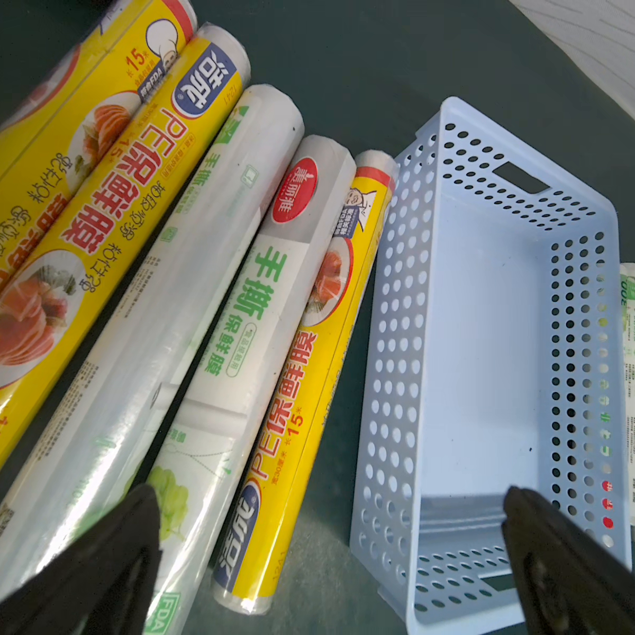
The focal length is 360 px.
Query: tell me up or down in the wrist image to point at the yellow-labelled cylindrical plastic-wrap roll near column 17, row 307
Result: up
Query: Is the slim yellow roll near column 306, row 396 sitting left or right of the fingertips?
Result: left
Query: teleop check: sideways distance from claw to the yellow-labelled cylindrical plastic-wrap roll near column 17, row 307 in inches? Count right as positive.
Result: -5.9
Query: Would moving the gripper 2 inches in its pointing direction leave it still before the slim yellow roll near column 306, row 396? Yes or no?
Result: Yes
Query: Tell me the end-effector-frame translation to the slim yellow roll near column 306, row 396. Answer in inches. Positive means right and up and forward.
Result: [-0.8, -2.6, 4.8]
